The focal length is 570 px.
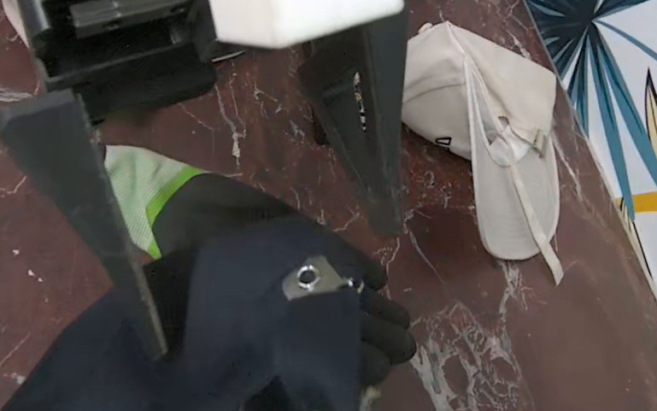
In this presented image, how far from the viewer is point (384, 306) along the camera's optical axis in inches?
16.48

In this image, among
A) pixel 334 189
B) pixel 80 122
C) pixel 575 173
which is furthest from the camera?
pixel 575 173

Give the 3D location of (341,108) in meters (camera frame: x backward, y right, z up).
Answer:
(-0.221, 0.005, 0.036)

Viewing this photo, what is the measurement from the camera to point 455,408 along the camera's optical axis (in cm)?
43.3

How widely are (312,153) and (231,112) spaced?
2.87 inches

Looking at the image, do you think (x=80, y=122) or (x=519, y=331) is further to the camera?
(x=519, y=331)

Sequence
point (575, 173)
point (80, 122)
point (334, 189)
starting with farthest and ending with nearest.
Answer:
point (575, 173) > point (334, 189) > point (80, 122)

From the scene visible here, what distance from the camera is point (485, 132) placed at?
1.649ft

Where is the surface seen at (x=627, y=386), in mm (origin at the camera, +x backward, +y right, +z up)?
(-506, 253, -138)

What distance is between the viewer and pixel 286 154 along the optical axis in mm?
464

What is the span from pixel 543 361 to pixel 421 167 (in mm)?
176

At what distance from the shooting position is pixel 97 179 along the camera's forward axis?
15.9cm

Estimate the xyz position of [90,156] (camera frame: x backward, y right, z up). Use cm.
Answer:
(-15.7, -6.4, 1.3)

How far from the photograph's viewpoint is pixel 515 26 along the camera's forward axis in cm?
67.8

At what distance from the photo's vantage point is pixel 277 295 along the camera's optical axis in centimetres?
17.8

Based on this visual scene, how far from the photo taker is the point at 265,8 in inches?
4.09

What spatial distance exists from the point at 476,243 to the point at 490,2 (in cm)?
32.2

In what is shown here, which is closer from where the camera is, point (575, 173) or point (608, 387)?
point (608, 387)

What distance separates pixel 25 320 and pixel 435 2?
1.611 ft

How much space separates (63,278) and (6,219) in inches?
1.96

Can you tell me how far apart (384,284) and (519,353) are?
126 millimetres

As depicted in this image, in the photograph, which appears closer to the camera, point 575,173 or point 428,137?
point 428,137

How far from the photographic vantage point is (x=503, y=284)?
49.8cm
